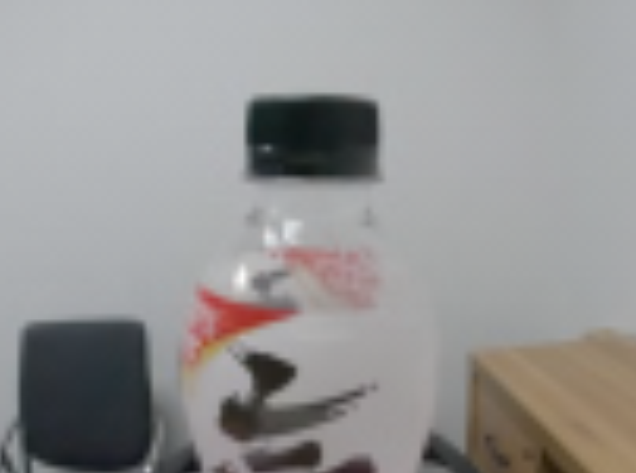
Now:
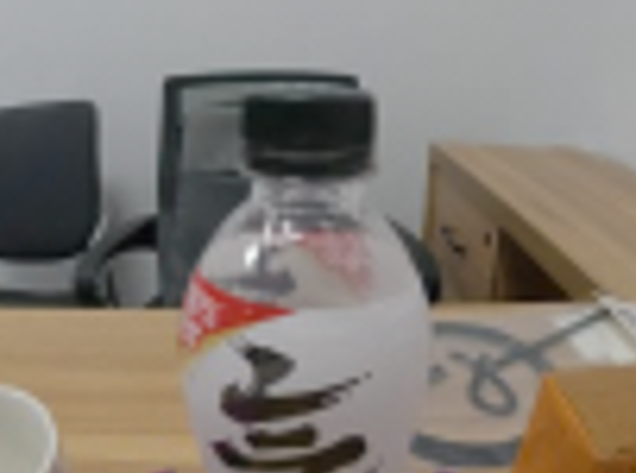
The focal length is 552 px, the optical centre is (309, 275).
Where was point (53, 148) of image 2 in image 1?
[104, 363]
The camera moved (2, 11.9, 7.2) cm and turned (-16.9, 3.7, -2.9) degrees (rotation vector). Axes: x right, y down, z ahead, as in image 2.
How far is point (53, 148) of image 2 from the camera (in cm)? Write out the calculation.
Match in image 1: (104, 363)
Lens distortion: too large to triangulate
Estimated depth ≈ 119.5 cm
